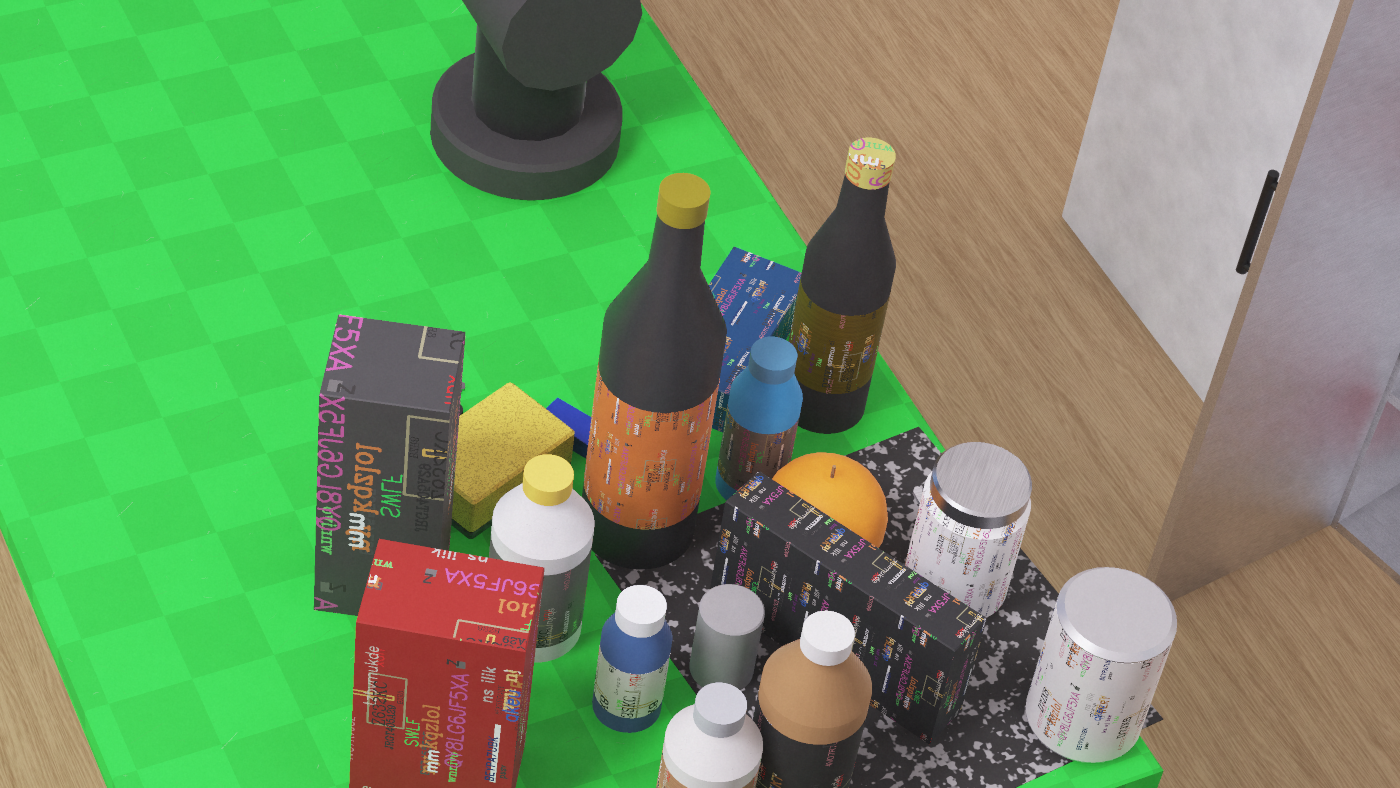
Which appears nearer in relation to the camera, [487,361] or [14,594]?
[487,361]

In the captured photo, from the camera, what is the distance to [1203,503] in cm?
305.6

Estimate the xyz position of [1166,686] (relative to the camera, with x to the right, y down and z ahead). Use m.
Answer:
(0.477, 0.299, 3.098)

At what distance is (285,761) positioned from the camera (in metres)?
1.828

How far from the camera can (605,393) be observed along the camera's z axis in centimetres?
186.5

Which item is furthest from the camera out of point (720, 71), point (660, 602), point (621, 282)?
point (720, 71)

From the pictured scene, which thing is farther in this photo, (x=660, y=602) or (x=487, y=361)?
(x=487, y=361)

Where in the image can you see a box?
[856,583]

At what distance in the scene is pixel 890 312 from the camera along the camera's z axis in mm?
3425

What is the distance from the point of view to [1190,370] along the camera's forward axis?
11.103ft

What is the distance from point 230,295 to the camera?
208.8 cm

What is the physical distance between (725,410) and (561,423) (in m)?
0.117

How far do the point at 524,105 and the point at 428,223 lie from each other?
108 millimetres

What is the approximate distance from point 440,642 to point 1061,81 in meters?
2.188

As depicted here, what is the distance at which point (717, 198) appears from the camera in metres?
2.208

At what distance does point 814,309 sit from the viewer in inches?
78.12

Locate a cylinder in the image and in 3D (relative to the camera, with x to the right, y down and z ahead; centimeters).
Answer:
[727,636], at (1.7, 14.9, 185.5)

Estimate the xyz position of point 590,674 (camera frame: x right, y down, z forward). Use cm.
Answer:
(-6.9, 17.6, 189.8)

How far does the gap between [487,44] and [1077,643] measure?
24.81 inches
